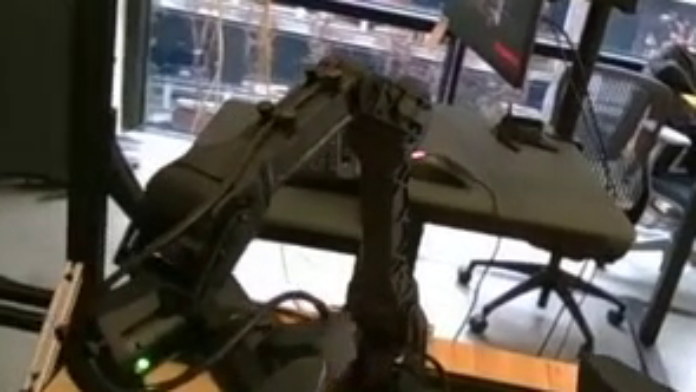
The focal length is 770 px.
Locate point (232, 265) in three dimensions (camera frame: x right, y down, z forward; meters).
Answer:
(-0.081, 0.050, 0.547)

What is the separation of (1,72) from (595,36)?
2487 millimetres

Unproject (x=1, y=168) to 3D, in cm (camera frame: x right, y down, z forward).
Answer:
(-145.2, -10.8, 329.1)

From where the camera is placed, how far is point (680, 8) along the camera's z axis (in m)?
3.74

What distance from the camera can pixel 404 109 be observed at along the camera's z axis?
666 mm

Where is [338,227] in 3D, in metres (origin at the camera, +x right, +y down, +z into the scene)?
(-0.013, 0.054, 1.257)

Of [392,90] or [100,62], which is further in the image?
[100,62]

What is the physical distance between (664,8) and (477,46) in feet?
9.11

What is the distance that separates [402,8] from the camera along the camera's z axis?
381.3cm

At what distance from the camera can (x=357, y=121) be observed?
653mm

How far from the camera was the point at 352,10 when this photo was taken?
12.657ft

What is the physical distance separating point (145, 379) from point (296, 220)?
0.76 meters

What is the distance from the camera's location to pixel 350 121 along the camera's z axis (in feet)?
2.12

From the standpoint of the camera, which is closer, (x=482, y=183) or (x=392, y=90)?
(x=392, y=90)

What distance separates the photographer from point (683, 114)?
298.2 cm

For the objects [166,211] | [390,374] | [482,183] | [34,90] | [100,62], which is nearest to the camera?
[166,211]

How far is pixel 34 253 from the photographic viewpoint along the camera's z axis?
2.88 meters

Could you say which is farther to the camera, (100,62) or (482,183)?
(482,183)

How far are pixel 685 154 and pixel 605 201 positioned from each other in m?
2.43

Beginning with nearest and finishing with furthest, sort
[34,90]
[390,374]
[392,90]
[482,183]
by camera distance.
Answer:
1. [392,90]
2. [390,374]
3. [482,183]
4. [34,90]

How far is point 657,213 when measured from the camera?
358.4 cm

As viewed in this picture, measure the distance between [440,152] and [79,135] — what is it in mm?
765

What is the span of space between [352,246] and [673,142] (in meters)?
2.71
